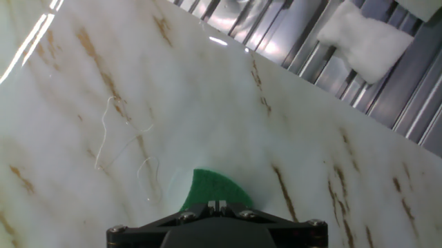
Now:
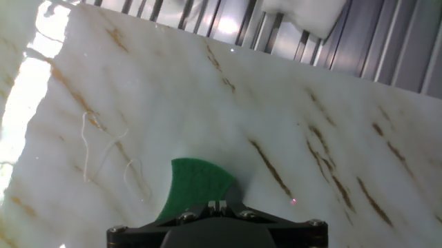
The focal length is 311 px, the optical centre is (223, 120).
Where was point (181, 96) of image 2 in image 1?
[215, 105]
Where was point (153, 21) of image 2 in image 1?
[204, 21]
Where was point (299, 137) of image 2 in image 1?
[322, 174]
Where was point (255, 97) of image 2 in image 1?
[288, 124]
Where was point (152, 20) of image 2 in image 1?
[203, 19]
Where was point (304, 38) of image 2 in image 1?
[350, 78]
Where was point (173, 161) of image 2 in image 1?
[195, 171]
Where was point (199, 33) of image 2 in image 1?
[247, 45]
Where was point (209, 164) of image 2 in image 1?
[231, 183]
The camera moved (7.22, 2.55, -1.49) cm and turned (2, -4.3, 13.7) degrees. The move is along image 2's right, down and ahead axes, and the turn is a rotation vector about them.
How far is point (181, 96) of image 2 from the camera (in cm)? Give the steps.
In image 1: (215, 105)
Lens distortion: small
Corrected for the turn = (215, 105) rotated by (-2, 4.3, -13.7) degrees = (236, 115)
Parallax in x = 236 - 181 = 55 px
Pixels from centre = 236 - 223 = 13 px
Depth = (focal length * move right - pixels from centre * move ahead) / parallax = (311 * 7.22 - 13 * (-1.49)) / 55 = (2245.42 - (-19.37)) / 55 = 2264.79 / 55 = 41.2 cm
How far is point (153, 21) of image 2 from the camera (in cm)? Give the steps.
In image 1: (204, 21)
Lens distortion: small
Corrected for the turn = (204, 21) rotated by (-2, 4.3, -13.7) degrees = (206, 38)
Parallax in x = 206 - 153 = 53 px
Pixels from centre = 206 - 223 = -17 px
Depth = (focal length * move right - pixels from centre * move ahead) / parallax = (311 * 7.22 - (-17) * (-1.49)) / 53 = (2245.42 - 25.33) / 53 = 2220.09 / 53 = 41.9 cm
